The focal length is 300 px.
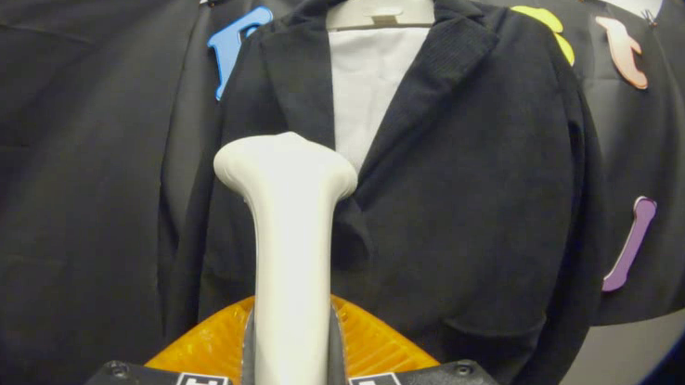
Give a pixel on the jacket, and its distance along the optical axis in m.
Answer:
(437, 193), 0.232 m

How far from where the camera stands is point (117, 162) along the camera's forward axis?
674 millimetres

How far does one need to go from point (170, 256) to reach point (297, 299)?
36.59 inches

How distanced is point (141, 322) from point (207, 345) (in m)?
0.976

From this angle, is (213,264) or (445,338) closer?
(445,338)

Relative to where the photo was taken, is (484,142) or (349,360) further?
(484,142)

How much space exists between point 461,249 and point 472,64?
0.587 feet

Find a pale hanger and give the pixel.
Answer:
[381,6]

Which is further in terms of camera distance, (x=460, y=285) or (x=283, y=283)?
(x=460, y=285)

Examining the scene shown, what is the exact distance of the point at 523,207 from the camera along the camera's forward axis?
212 mm

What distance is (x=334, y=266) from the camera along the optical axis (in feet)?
0.814

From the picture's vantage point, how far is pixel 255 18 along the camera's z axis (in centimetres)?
83.5

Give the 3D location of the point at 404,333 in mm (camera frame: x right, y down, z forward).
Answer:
(56, 134, 220)

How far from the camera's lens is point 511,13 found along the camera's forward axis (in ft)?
0.816

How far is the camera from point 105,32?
21.56 inches

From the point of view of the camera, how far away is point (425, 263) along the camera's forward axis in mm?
226

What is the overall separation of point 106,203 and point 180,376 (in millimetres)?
852

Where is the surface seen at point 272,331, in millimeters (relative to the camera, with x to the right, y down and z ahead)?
(-24, 61, 99)

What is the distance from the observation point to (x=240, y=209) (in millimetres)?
290
